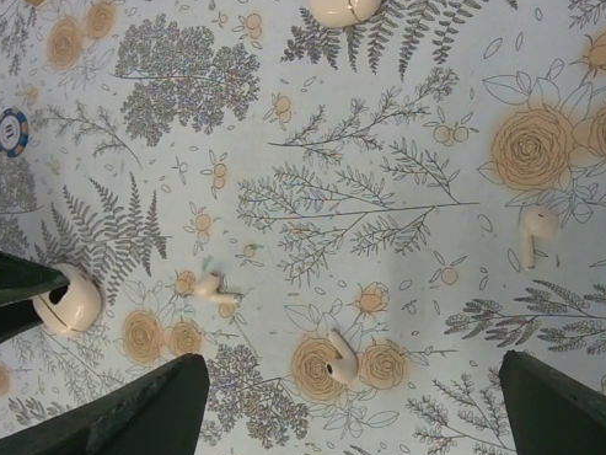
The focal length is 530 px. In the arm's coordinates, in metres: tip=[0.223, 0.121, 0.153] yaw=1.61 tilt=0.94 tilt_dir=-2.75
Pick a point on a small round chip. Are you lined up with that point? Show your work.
Small round chip: pixel (12, 126)
Where the gripper would land, going straight down: (476, 326)
Error right in the picture ≈ -0.383 m
Error up in the picture ≈ 0.157 m
Picture right, in the arm's axes = (cos(yaw), sin(yaw)) = (cos(1.61), sin(1.61)) = (-0.039, 0.999)
Picture up, in the arm's axes = (-sin(yaw), cos(yaw)) = (-0.999, -0.039)
Move = error right × picture right + error up × picture up = -0.383 × (-0.039, 0.999) + 0.157 × (-0.999, -0.039) = (-0.142, -0.389) m
New position = tip + move = (0.223, 0.121) + (-0.142, -0.389) = (0.081, -0.268) m
Distance to move = √((-0.142)² + (-0.389)²) = 0.414 m
Lined up (within 0.02 m)? 0.414 ≥ 0.02, so no
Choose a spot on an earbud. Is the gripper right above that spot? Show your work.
Earbud: pixel (342, 368)
Where the gripper would land, going straight down: (476, 326)
Error right in the picture ≈ -0.076 m
Error up in the picture ≈ -0.026 m
Picture right, in the arm's axes = (cos(yaw), sin(yaw)) = (cos(1.61), sin(1.61)) = (-0.039, 0.999)
Picture up, in the arm's axes = (-sin(yaw), cos(yaw)) = (-0.999, -0.039)
Move = error right × picture right + error up × picture up = -0.076 × (-0.039, 0.999) + (-0.026) × (-0.999, -0.039) = (0.029, -0.075) m
New position = tip + move = (0.223, 0.121) + (0.029, -0.075) = (0.252, 0.046) m
Distance to move = √(0.029² + (-0.075)²) = 0.080 m
Lined up (within 0.02 m)? 0.080 ≥ 0.02, so no
